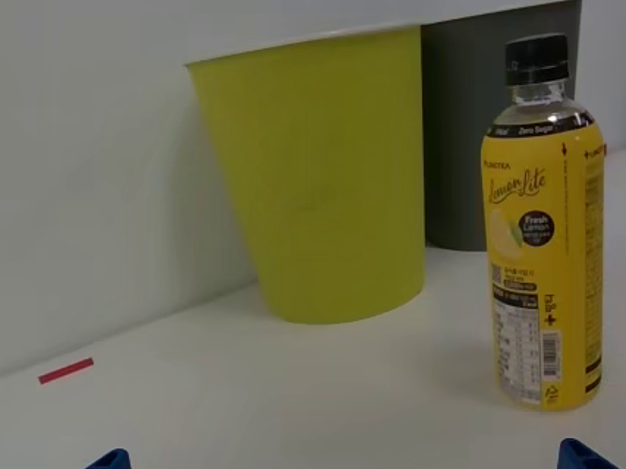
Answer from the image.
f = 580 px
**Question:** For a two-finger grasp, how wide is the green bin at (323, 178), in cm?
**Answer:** 17.1 centimeters

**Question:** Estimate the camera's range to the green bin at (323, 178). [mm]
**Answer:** 448 millimeters

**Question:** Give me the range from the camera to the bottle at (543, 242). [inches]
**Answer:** 11.9 inches

